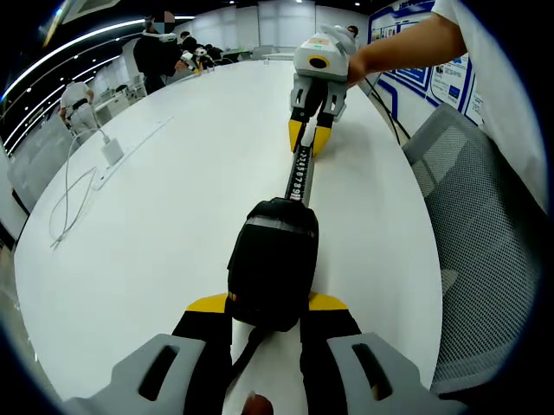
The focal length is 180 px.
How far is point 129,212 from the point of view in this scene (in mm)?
208

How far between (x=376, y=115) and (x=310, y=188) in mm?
396

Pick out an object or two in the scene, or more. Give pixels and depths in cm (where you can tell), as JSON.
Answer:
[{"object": "case", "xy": [274, 262], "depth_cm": 8.0}, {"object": "grey mesh chair", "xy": [485, 234]}]

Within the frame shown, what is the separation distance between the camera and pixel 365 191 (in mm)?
223

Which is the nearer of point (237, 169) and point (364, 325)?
point (364, 325)

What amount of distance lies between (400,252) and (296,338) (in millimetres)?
143

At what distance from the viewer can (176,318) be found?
0.131 meters

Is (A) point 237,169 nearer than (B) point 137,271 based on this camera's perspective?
No

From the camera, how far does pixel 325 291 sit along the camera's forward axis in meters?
0.148

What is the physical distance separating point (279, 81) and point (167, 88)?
71.2cm

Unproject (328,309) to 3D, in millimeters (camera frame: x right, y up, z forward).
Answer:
(31, -53, 86)

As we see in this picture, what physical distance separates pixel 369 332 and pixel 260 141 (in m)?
0.306

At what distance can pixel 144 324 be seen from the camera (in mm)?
121

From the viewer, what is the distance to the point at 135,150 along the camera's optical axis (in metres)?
0.317

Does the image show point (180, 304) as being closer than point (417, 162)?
Yes

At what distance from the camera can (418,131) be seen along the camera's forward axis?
0.261m

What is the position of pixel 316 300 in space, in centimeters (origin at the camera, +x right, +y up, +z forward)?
(2.6, -5.2, 9.5)

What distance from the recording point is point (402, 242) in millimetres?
173
